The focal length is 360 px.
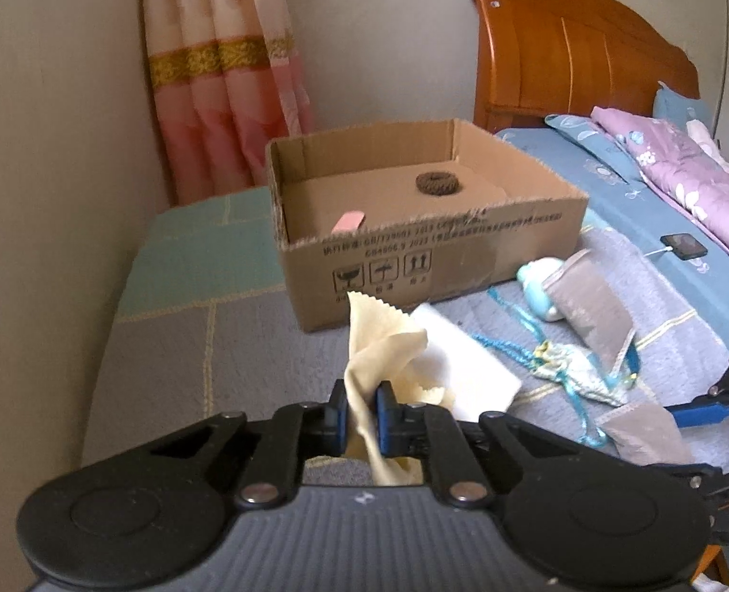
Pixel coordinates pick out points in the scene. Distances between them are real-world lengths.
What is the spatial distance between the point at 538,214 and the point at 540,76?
107.5 centimetres

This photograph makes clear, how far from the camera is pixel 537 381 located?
21.8 centimetres

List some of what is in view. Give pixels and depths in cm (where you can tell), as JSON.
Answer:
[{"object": "wooden headboard", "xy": [573, 56], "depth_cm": 91.3}, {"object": "open cardboard box", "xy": [464, 256], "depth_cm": 25.1}, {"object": "pale yellow cloth", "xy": [383, 337]}, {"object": "light blue soft toy", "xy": [538, 284]}, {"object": "brown ring-shaped scrunchie", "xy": [439, 183]}]

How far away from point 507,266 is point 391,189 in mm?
180

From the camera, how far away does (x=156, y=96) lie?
50.8 centimetres

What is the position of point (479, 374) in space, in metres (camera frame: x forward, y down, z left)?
(0.195, 0.045, -0.067)

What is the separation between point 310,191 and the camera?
402 mm

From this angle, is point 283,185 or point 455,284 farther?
point 283,185

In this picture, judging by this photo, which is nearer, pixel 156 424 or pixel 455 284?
pixel 156 424

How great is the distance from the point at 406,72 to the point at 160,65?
803 millimetres

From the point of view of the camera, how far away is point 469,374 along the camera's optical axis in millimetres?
196

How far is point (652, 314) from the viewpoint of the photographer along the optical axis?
0.821 ft

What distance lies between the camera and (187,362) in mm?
239

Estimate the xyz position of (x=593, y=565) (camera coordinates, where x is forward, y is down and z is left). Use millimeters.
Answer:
(34, 41, -35)

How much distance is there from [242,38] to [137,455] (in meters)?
0.709

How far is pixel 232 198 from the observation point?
42.5 cm

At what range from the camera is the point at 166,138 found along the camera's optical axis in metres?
0.560

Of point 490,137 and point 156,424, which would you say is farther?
point 490,137
